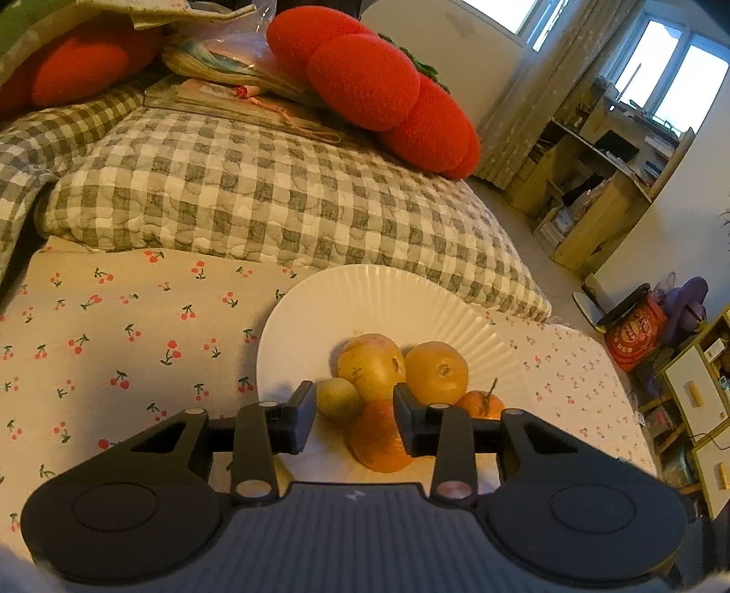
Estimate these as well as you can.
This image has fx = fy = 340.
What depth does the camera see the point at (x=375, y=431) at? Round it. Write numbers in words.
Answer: Seven inches
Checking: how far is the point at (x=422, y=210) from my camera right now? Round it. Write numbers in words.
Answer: Thirteen inches
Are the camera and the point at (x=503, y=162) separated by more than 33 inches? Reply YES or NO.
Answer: YES
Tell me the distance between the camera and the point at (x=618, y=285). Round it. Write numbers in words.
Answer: Fifty-nine inches
